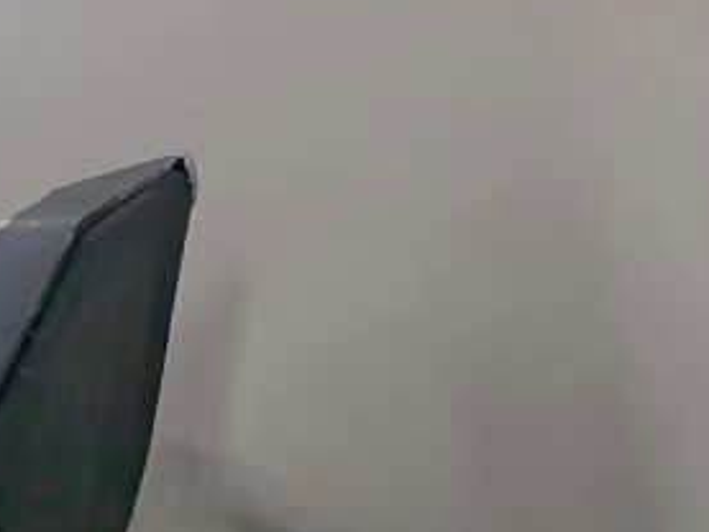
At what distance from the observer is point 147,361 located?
93mm

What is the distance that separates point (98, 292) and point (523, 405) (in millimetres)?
64

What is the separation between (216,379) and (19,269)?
5.7 centimetres

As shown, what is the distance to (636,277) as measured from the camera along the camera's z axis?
138 millimetres

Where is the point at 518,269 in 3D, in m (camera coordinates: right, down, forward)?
(0.022, 0.000, 0.138)

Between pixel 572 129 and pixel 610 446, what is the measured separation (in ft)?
0.168

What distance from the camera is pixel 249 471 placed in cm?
12.3

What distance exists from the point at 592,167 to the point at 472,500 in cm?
5.4

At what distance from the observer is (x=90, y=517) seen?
78 mm

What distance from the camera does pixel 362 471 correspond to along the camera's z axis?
0.403ft

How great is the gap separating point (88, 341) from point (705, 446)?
8.0cm

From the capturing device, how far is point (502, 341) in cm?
13.2

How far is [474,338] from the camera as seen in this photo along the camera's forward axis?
13.3cm

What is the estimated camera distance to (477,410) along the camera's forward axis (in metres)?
0.127

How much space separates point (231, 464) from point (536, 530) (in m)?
0.036

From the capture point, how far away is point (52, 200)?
89 mm

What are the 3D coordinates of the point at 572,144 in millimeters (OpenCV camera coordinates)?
(33, -18, 151)

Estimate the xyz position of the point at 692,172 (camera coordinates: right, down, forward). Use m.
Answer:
(0.050, -0.014, 0.146)
